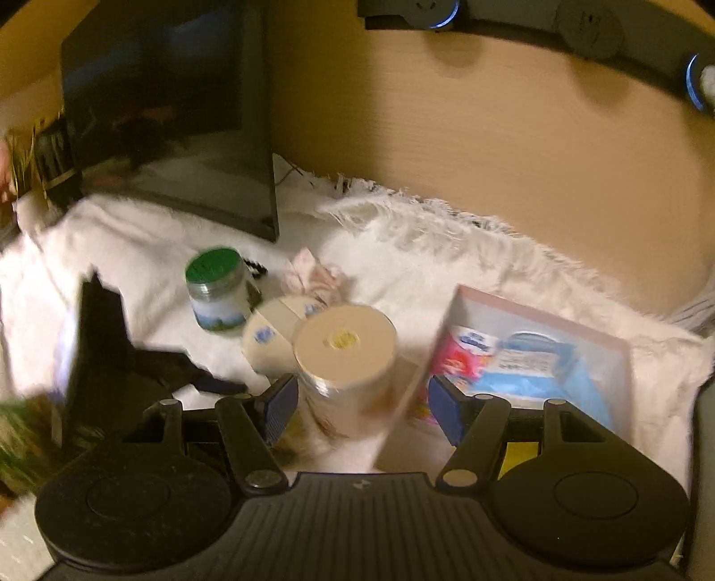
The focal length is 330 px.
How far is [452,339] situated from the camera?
1.029 feet

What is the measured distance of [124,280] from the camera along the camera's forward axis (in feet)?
1.170

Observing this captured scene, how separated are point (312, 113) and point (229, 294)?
0.256 meters

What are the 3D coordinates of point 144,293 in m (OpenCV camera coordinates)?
(-0.283, -0.009, 0.351)

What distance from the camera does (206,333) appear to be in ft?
1.144

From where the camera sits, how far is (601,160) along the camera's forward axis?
245mm

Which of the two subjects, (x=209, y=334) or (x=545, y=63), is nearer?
(x=545, y=63)

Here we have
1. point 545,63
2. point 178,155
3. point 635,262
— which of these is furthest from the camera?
point 178,155

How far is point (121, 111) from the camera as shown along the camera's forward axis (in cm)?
35.0

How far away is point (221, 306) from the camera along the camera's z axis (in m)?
0.316

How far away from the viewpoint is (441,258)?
352mm

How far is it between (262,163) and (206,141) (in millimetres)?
92

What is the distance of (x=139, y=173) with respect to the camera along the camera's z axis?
41.5cm

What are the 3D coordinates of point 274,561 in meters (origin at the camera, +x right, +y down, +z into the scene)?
(-0.013, 0.037, 0.035)

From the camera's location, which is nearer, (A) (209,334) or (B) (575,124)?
(B) (575,124)

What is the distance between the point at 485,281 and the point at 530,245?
62 mm

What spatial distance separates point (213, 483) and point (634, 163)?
38.1 centimetres
